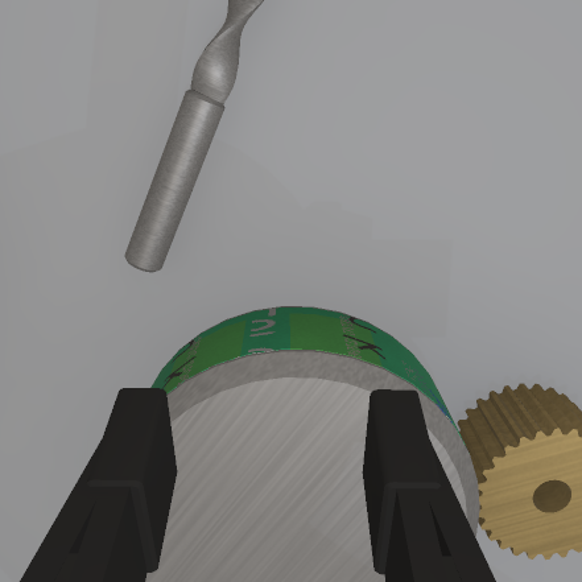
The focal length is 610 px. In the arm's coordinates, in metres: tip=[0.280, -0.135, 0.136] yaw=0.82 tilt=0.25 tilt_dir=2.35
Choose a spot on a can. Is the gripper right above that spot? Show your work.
Can: at (287, 446)
Spot straight below the gripper: (275, 286)
Offset right in the image ≈ 0.003 m
Offset up in the image ≈ -0.025 m
Image right, in the arm's axes = (cos(yaw), sin(yaw)) = (cos(0.82), sin(0.82)) = (0.682, 0.731)
Image up, in the arm's axes = (-sin(yaw), cos(yaw)) = (-0.731, 0.682)
Move = offset right × image right + offset up × image up = 0.003 × (0.682, 0.731) + (-0.025) × (-0.731, 0.682) = (0.020, -0.015) m
Goal = tip + move = (0.280, -0.135) + (0.020, -0.015) = (0.300, -0.150) m
Distance to move = √(0.020² + (-0.015)²) = 0.025 m
Lined up (within 0.02 m)? 0.025 ≥ 0.02, so no
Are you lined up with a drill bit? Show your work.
Drill bit: at (199, 112)
Spot straight below the gripper: (275, 286)
Offset right in the image ≈ -0.017 m
Offset up in the image ≈ 0.043 m
Image right, in the arm's axes = (cos(yaw), sin(yaw)) = (cos(0.82), sin(0.82)) = (0.682, 0.731)
Image up, in the arm's axes = (-sin(yaw), cos(yaw)) = (-0.731, 0.682)
Move = offset right × image right + offset up × image up = -0.017 × (0.682, 0.731) + 0.043 × (-0.731, 0.682) = (-0.043, 0.017) m
Goal = tip + move = (0.280, -0.135) + (-0.043, 0.017) = (0.237, -0.118) m
Distance to move = √((-0.043)² + 0.017²) = 0.046 m
Lined up (within 0.02 m)? 0.046 ≥ 0.02, so no
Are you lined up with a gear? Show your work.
Gear: at (532, 454)
Spot straight below the gripper: (275, 286)
Offset right in the image ≈ 0.062 m
Offset up in the image ≈ -0.035 m
Image right, in the arm's axes = (cos(yaw), sin(yaw)) = (cos(0.82), sin(0.82)) = (0.682, 0.731)
Image up, in the arm's axes = (-sin(yaw), cos(yaw)) = (-0.731, 0.682)
Move = offset right × image right + offset up × image up = 0.062 × (0.682, 0.731) + (-0.035) × (-0.731, 0.682) = (0.068, 0.021) m
Goal = tip + move = (0.280, -0.135) + (0.068, 0.021) = (0.348, -0.114) m
Distance to move = √(0.068² + 0.021²) = 0.071 m
Lined up (within 0.02 m)? 0.071 ≥ 0.02, so no
